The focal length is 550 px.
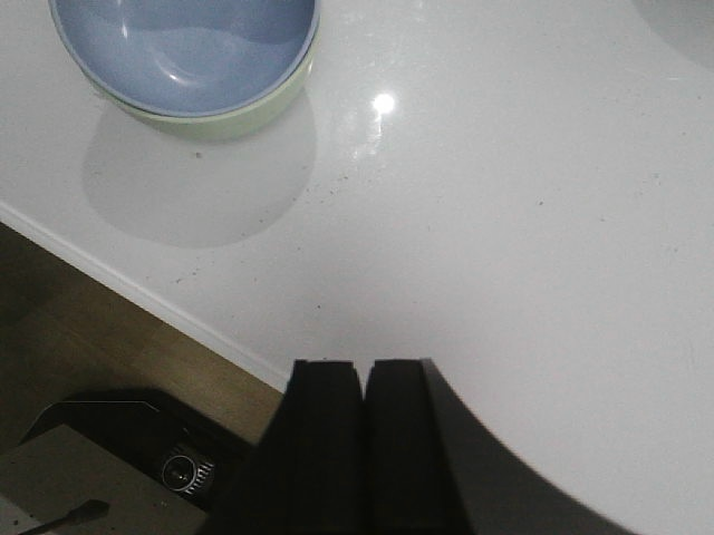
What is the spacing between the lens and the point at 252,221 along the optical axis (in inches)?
12.83

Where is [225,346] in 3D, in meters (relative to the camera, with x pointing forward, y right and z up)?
(0.304, -0.070, -0.051)

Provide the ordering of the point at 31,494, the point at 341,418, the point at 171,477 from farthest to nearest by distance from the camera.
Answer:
1. the point at 171,477
2. the point at 31,494
3. the point at 341,418

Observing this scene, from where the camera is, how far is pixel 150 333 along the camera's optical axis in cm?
101.5

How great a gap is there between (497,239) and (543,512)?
0.878ft

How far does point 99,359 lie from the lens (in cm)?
100.0

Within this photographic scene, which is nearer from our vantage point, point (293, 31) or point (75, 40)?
point (75, 40)

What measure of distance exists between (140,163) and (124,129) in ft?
0.085

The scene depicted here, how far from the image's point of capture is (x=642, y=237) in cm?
32.8

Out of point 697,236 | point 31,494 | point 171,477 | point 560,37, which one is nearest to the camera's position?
point 697,236

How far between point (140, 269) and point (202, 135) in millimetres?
85

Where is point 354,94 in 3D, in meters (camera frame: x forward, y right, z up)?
(0.354, 0.001, 0.103)

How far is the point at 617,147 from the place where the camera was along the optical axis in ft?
1.135

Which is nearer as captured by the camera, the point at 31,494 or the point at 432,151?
the point at 432,151

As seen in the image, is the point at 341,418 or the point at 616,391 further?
the point at 616,391

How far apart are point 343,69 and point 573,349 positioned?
223mm

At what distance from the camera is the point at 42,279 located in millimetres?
1043

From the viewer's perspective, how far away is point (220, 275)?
1.034ft

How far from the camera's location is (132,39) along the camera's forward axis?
12.83 inches

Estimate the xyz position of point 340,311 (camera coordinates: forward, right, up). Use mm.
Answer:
(311, -7, -32)

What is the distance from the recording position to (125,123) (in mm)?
344

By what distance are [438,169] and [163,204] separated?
16.8cm

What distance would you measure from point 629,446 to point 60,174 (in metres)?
0.356
